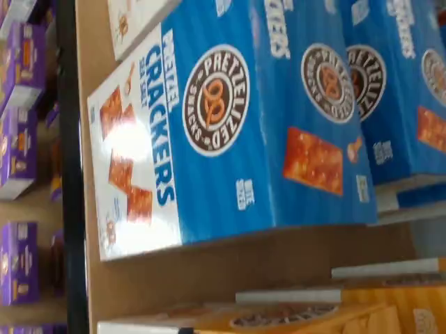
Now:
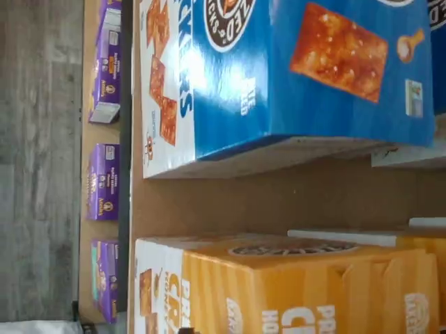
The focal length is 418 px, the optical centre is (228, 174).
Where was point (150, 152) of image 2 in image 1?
[112, 236]
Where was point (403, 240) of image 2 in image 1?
[347, 293]
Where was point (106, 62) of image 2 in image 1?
[15, 139]
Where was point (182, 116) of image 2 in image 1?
[161, 205]
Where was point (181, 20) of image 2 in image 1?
[154, 123]
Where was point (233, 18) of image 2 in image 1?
[219, 131]
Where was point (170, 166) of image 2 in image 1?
[144, 250]
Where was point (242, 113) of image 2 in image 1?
[240, 207]
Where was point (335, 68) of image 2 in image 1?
[313, 173]
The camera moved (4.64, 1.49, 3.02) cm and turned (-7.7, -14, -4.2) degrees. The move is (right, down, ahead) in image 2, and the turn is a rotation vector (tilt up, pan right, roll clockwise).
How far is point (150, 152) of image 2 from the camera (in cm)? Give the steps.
In image 1: (112, 236)
Lens distortion: small
Without the rotation = (112, 236) rotated by (7.7, 14, 4.2) degrees = (216, 173)
Parallax in x = 216 − 150 = 66 px
Pixels from centre = 216 − 228 = -12 px
Depth = (focal length × move right − pixels from centre × move ahead) / parallax = (418 × 4.64 − (-12) × 3.02) / 66 = (1939.52 − (-36.24)) / 66 = 1975.76 / 66 = 29.9 cm
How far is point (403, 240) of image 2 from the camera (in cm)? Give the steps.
In image 1: (347, 293)
Lens distortion: small
Without the rotation = (347, 293) rotated by (7.7, 14, 4.2) degrees = (454, 256)
Parallax in x = 454 − 403 = 51 px
Pixels from centre = 454 − 228 = 226 px
Depth = (focal length × move right − pixels from centre × move ahead) / parallax = (418 × 4.64 − 226 × 3.02) / 51 = (1939.52 − 682.52) / 51 = 1257 / 51 = 24.6 cm
